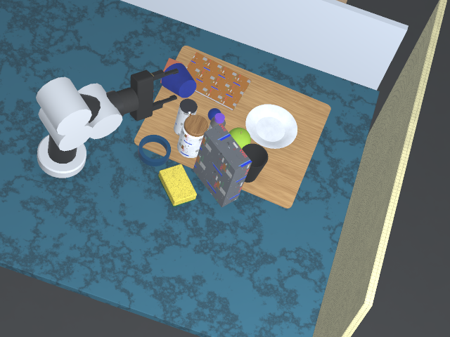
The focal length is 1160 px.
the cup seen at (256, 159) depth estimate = 11.4 feet
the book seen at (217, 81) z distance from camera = 12.0 feet
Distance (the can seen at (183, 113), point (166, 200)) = 0.9 feet
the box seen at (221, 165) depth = 10.8 feet
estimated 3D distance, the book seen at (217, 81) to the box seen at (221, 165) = 1.4 feet
